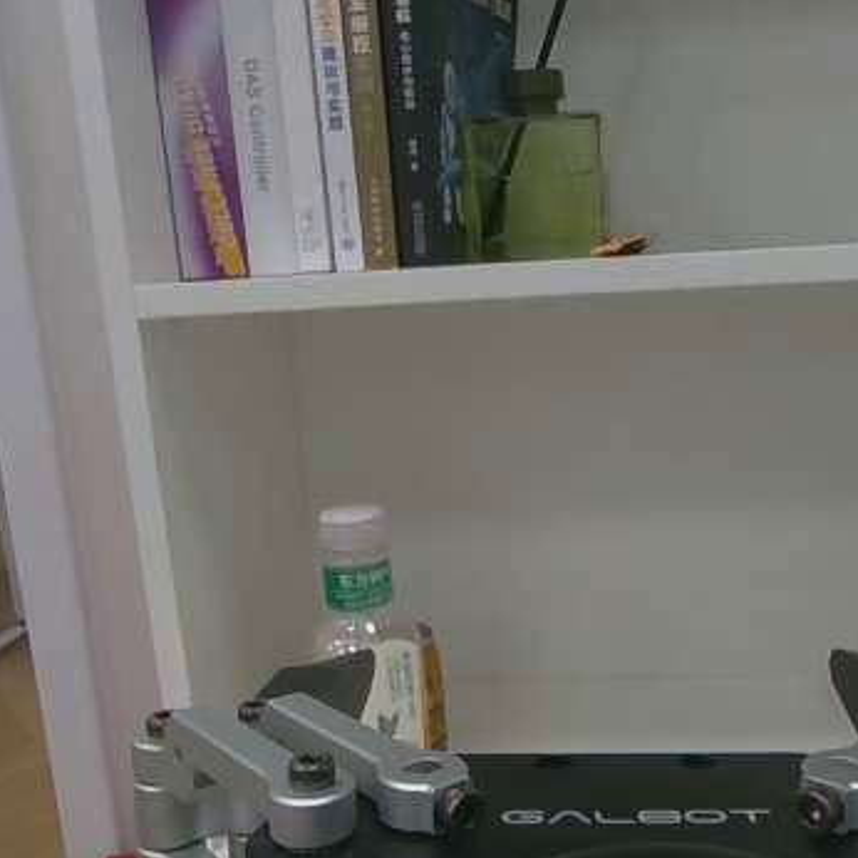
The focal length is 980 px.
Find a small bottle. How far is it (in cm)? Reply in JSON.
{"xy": [531, 207], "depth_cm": 62.3}
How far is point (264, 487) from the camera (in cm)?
70.6
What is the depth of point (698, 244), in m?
0.736
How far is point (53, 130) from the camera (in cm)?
76.1
